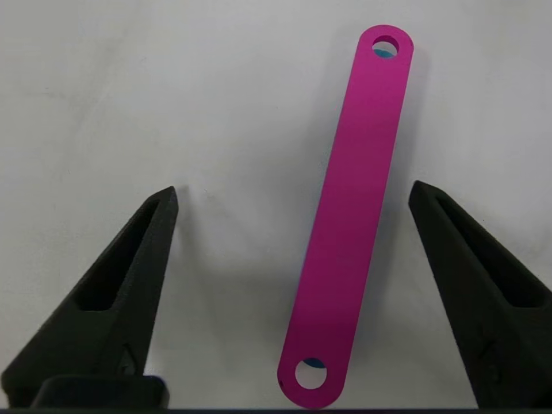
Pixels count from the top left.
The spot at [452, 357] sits 122 mm from the camera.
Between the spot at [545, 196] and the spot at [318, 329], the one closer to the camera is the spot at [318, 329].
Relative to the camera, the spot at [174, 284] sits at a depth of 127 mm.
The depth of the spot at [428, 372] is 121 mm.
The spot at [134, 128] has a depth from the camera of 141 mm.
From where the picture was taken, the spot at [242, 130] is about 141 mm away.
